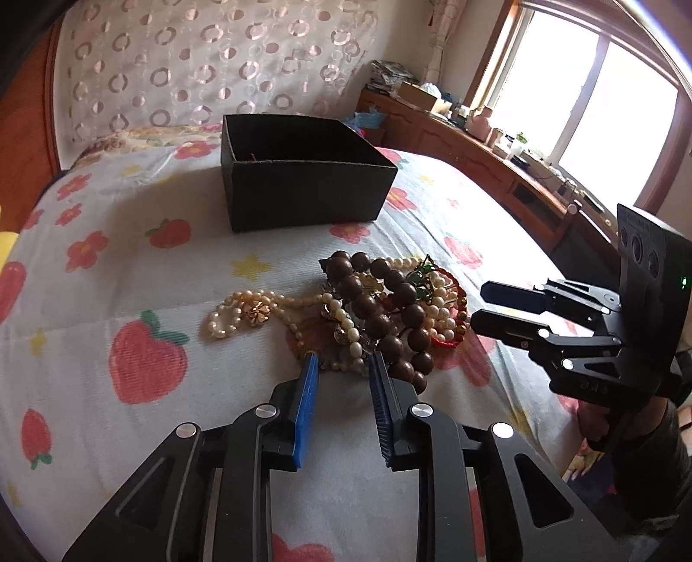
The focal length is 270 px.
Input: Which is further into the scene, the open black box at pixel x=302, y=190 or the wooden cabinet at pixel x=475, y=151?
Output: The wooden cabinet.
Input: Along the viewing direction, how far away is the spot at pixel x=385, y=372 (inches)?
Output: ~3.9 inches.
Input: Tell me the distance from the camera to the spot at pixel x=295, y=82. I need it in inches.
Output: ~58.8 inches.
Input: What's the z-distance of the spot at pixel x=572, y=305 from the camera (inches)?
Output: ~5.8 inches.
